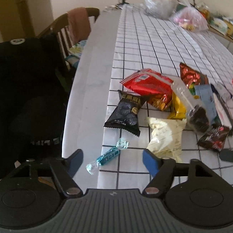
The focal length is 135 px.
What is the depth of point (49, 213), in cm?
4.1
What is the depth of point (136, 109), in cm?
20.4
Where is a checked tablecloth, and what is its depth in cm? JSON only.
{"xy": [159, 45], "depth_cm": 39.3}
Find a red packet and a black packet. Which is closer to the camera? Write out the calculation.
Red packet: at (150, 84), depth ≈ 23.8 cm
Black packet: at (126, 114), depth ≈ 20.3 cm
Compare the depths: 20.3 < 23.8
Answer: black packet
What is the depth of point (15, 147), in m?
0.394
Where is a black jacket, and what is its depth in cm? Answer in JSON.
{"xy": [12, 100], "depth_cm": 40.8}
